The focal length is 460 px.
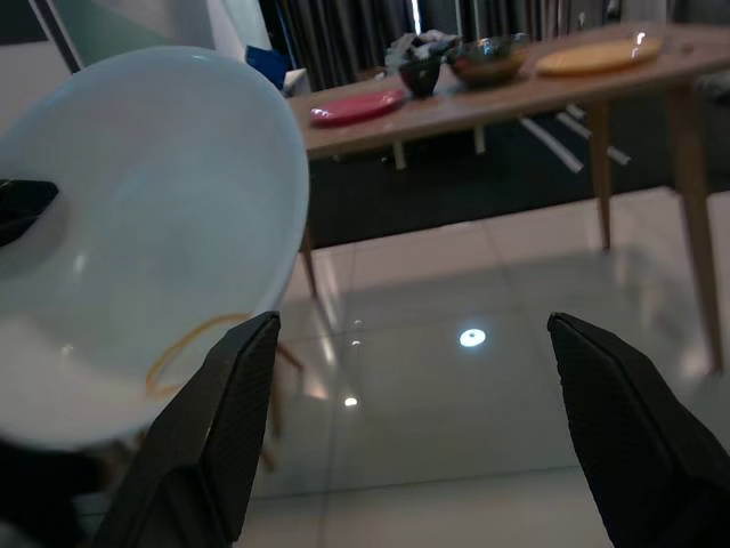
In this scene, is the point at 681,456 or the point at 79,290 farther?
the point at 79,290

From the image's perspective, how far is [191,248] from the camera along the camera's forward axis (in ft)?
0.652

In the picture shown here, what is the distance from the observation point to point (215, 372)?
0.081m

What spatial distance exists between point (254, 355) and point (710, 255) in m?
1.042

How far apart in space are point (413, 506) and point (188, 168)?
32.81 inches

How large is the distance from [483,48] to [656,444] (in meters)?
0.944

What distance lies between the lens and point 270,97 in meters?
0.202

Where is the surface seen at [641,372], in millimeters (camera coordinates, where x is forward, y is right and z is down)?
(80, 48, 18)

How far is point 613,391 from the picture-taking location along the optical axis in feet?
0.262

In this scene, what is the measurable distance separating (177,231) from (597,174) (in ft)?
3.841

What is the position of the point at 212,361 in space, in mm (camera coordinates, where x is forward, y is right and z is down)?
(84, -28, 17)

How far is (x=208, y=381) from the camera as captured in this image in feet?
0.257

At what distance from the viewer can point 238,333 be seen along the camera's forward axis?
9.3 centimetres

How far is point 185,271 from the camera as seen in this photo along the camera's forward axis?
0.196m

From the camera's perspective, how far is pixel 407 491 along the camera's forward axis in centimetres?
89.0

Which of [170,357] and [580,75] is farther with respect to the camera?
[580,75]

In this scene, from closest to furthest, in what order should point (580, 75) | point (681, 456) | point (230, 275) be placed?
point (681, 456)
point (230, 275)
point (580, 75)

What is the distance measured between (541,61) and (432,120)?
0.266m

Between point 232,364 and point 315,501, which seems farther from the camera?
point 315,501

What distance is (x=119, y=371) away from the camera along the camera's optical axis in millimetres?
194

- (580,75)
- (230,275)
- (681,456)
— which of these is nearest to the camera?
(681,456)

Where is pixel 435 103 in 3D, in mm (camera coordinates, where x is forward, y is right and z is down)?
(879, 133, -313)

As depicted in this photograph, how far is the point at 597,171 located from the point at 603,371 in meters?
1.213
